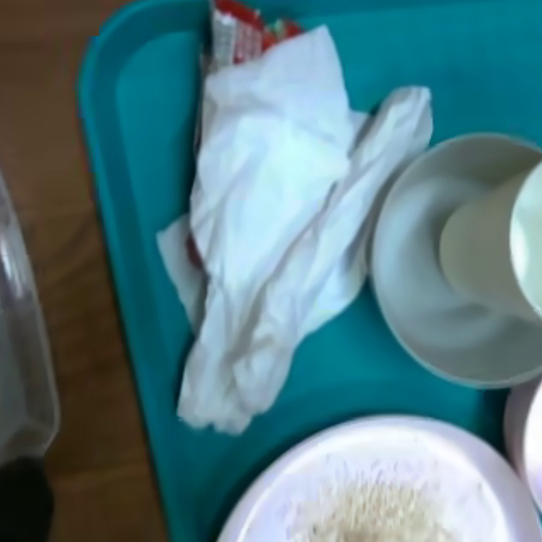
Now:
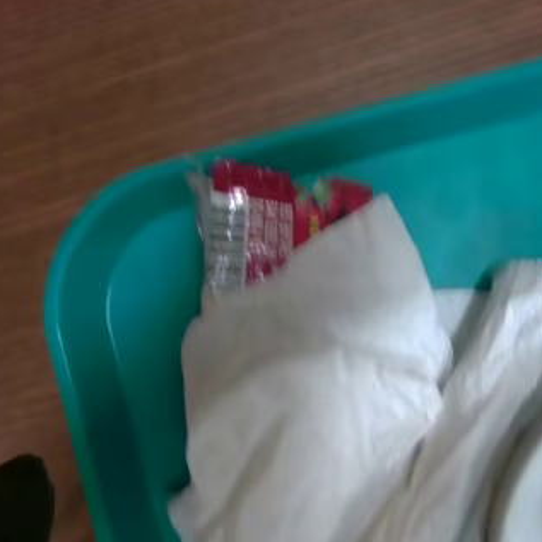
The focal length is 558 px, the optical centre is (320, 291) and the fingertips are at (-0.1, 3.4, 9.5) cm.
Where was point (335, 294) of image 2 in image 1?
[290, 82]
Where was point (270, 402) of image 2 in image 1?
[247, 145]
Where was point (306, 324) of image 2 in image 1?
[272, 98]
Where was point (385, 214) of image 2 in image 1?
[323, 35]
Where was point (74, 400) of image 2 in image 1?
[96, 147]
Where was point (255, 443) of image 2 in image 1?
[237, 170]
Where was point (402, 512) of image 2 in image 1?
[323, 221]
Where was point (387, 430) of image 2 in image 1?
[315, 175]
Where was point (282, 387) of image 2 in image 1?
[255, 137]
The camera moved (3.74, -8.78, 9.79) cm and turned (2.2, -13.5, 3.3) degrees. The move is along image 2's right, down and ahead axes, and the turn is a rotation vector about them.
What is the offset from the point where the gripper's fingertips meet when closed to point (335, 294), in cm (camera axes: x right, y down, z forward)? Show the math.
Same point in image 1: (290, 82)
Lens distortion: small
Corrected for the turn = (290, 82) rotated by (-2.2, 13.5, -3.3) degrees = (411, 102)
Parallax in y = 102 - 294 = -192 px
Pixels from centre = 102 - 291 = -189 px
Depth = (focal length * move down - pixels from centre * move ahead) / parallax = (558 * (-8.78) - (-189) * 9.79) / (-192) = (-4899.24 - (-1850.31)) / (-192) = -3048.93 / (-192) = 15.9 cm
Right of the camera = (x - centre x) * depth / focal length = (335 - 320) * 15.9 / 558 = 0.4 cm
Down from the camera = (y - centre y) * depth / focal length = (294 - 291) * 15.9 / 558 = 0.1 cm
From the fingertips = (right, down, depth) - fingertips = (0.4, 0.1, 15.9) - (-0.1, 3.4, 9.5) = (0.5, -3.3, 6.4) cm
Is that point where the fingertips would close? no
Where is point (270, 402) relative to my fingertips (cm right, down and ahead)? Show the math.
Same point in image 1: (247, 145)
Lens distortion: small
Corrected for the turn = (247, 145) rotated by (-2.2, 13.5, -3.3) degrees = (372, 169)
Parallax in y = 169 - 402 = -233 px
Pixels from centre = 169 - 291 = -122 px
Depth = (focal length * move down - pixels from centre * move ahead) / parallax = (558 * (-8.78) - (-122) * 9.79) / (-233) = (-4899.24 - (-1194.38)) / (-233) = -3704.86 / (-233) = 15.9 cm
Right of the camera = (x - centre x) * depth / focal length = (270 - 320) * 15.9 / 558 = -1.4 cm
Down from the camera = (y - centre y) * depth / focal length = (402 - 291) * 15.9 / 558 = 3.2 cm
From the fingertips = (right, down, depth) - fingertips = (-1.4, 3.2, 15.9) - (-0.1, 3.4, 9.5) = (-1.3, -0.2, 6.4) cm
Is that point where the fingertips would close? no
